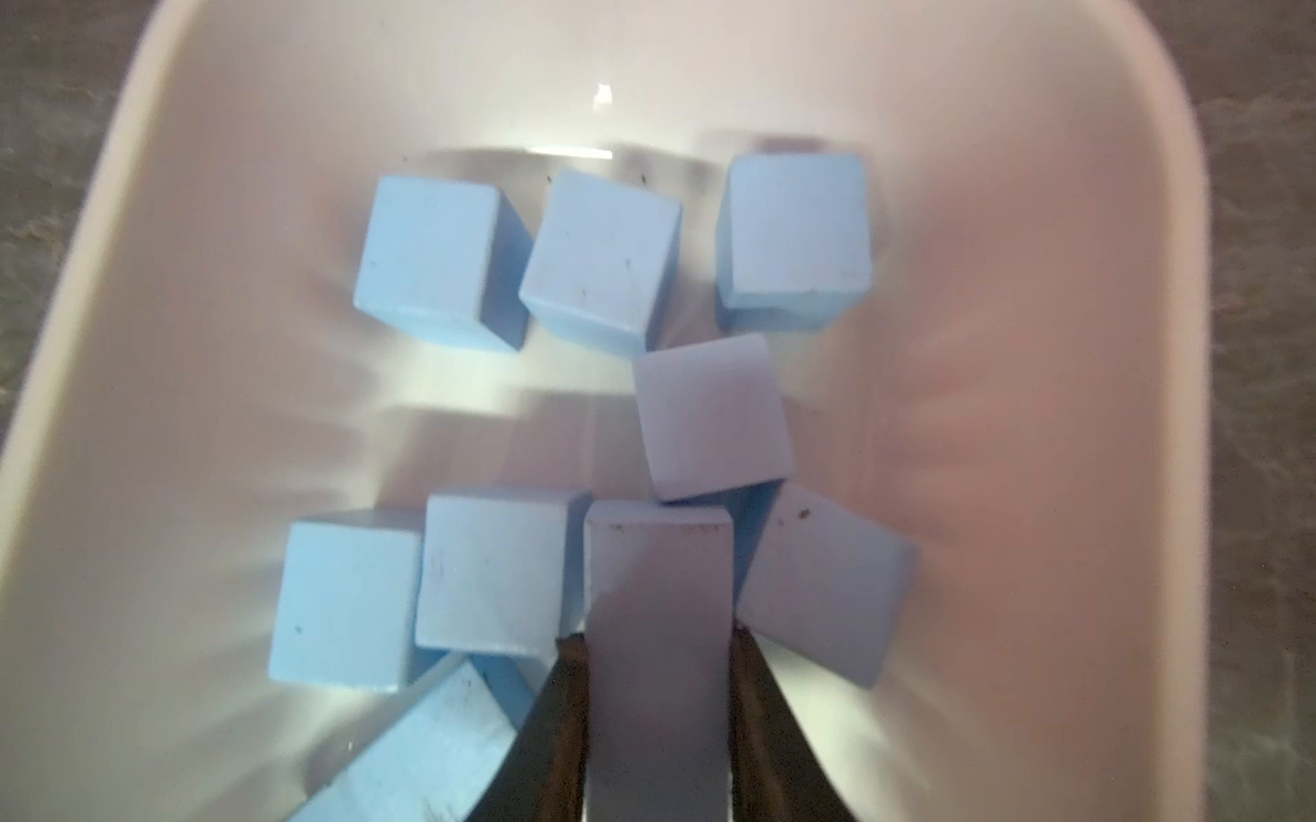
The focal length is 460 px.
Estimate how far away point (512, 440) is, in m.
0.128
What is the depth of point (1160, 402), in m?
0.061
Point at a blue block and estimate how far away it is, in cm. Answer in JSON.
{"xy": [449, 241], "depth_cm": 10.2}
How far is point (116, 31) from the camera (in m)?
0.151
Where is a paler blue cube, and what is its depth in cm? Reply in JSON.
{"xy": [345, 623], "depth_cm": 9.4}
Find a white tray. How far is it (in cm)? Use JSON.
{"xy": [166, 501], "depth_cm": 8.3}
